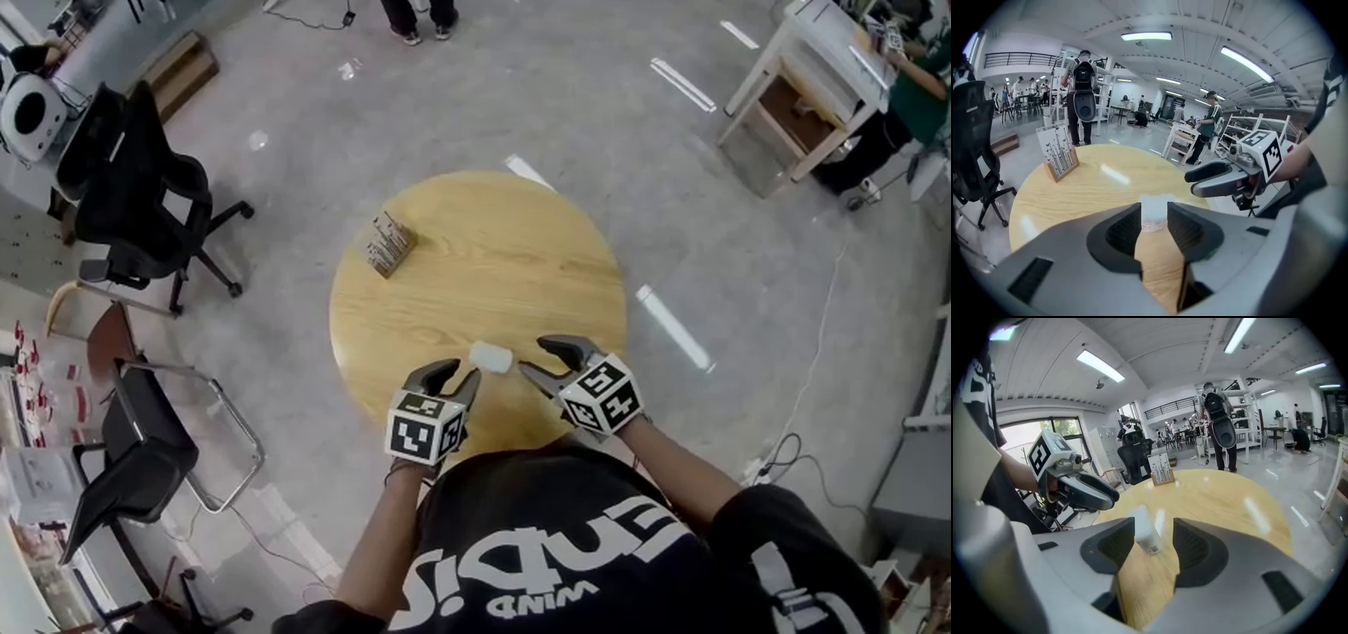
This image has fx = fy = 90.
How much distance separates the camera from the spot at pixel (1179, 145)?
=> 1.81m
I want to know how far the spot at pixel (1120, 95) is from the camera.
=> 4.72m
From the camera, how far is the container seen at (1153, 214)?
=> 0.14m
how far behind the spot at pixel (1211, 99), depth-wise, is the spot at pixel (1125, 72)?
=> 2.45m
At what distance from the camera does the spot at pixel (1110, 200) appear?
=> 0.21m
